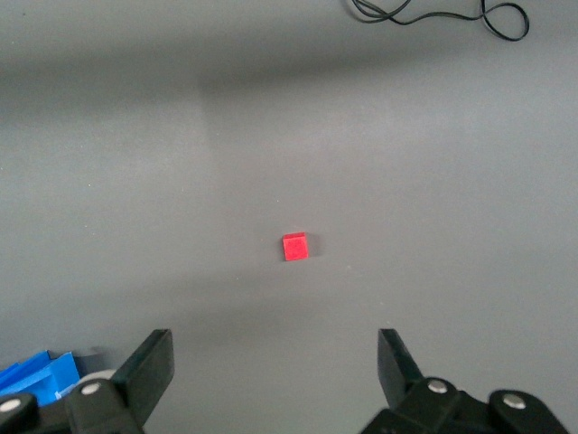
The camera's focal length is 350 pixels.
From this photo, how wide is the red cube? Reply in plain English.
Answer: The red cube has a width of 37 mm.
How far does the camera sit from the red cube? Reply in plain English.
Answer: The z-distance from the camera to the red cube is 559 mm.
